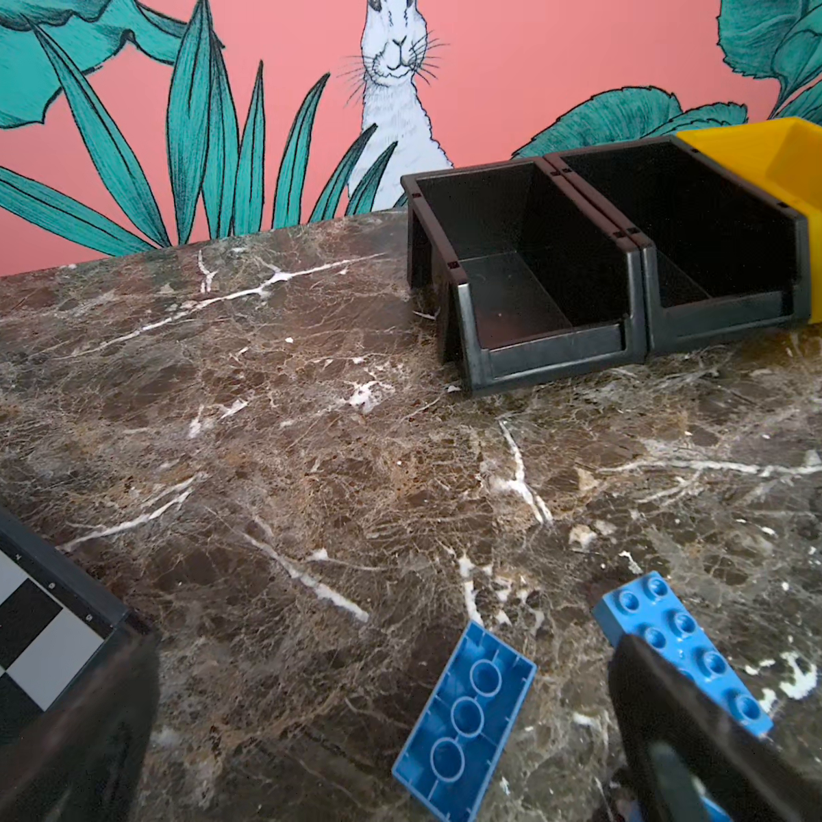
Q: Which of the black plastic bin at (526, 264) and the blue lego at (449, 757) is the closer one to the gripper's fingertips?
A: The blue lego
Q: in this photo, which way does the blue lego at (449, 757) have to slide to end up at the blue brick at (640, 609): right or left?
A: Right
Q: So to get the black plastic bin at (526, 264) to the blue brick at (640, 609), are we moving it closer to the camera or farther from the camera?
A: Closer
